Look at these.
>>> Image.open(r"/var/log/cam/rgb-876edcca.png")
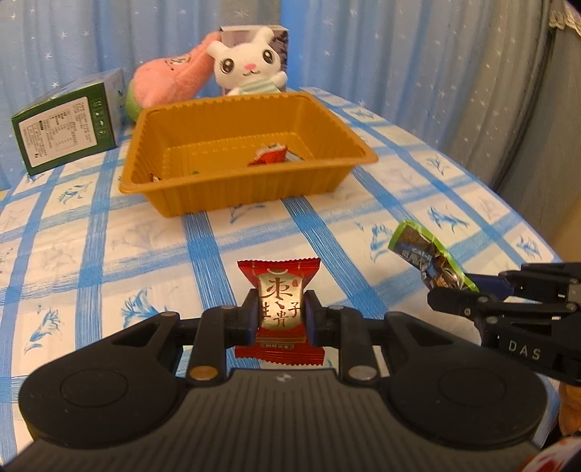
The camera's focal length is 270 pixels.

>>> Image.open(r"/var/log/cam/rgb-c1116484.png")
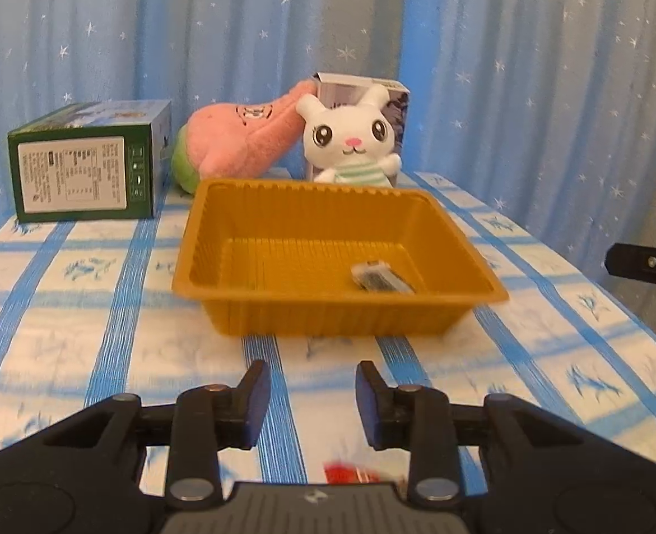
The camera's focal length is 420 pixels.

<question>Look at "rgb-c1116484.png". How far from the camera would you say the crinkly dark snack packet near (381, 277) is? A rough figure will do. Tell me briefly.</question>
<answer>Close to 41 cm.</answer>
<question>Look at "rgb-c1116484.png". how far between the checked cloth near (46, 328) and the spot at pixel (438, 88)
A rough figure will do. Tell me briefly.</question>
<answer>It's about 80 cm.</answer>
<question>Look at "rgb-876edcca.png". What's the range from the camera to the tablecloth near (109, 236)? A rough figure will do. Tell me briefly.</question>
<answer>I'd estimate 26 cm.</answer>
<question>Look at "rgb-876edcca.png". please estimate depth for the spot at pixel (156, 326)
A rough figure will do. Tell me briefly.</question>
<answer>I'd say 8 cm.</answer>
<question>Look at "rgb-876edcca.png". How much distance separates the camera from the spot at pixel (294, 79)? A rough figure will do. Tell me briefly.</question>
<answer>About 73 cm.</answer>
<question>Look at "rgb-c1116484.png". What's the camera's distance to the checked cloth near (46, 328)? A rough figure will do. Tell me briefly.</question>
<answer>Roughly 30 cm.</answer>
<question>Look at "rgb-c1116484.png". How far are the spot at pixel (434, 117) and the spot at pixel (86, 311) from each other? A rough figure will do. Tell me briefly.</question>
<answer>Around 75 cm, point to point.</answer>
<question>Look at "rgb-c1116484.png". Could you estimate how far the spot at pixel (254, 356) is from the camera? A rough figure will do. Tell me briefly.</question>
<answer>About 33 cm.</answer>
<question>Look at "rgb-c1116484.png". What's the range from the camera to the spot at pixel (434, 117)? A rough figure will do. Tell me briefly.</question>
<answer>The camera is 82 cm from the spot at pixel (434, 117).</answer>
